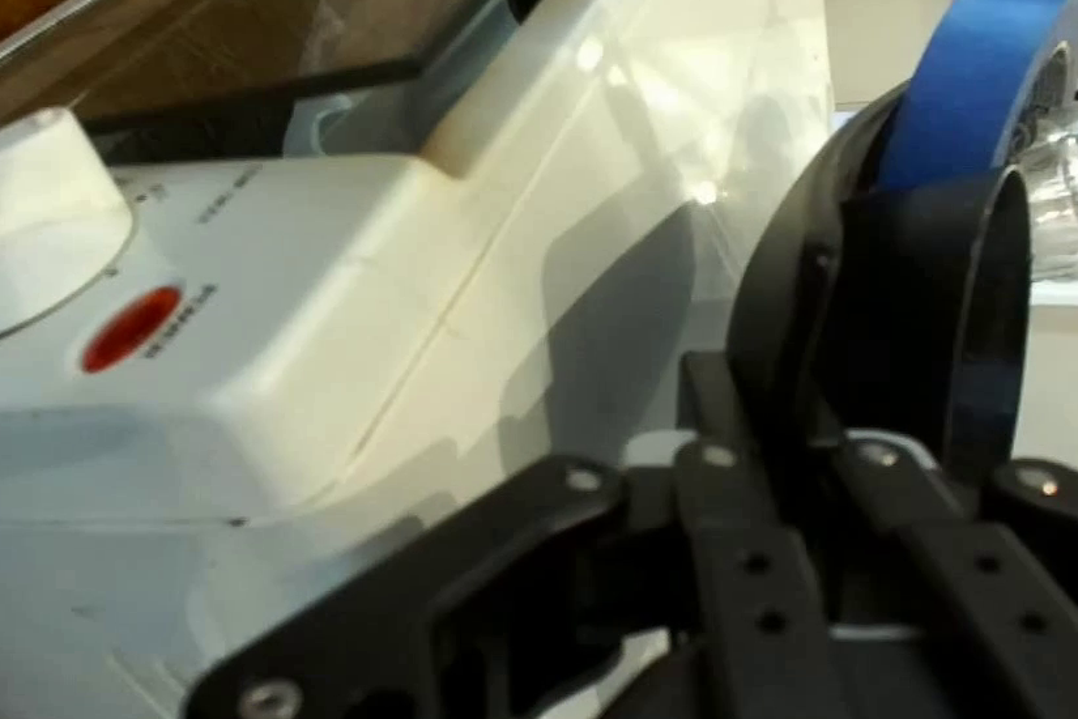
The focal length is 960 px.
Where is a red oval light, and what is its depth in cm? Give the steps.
Position in the image: (140, 319)
Edges: (84, 370), (174, 287)
Span in the image = sqrt((174 - 84)**2 + (370 - 287)**2) = 122 px
Actual span ~ 1.6 cm
Depth = focal length * actual span / span in the image = 960 * 1.6 / 122 = 12.6 cm
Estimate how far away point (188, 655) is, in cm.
14.7
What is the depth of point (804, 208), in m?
0.159
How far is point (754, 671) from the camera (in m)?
0.080
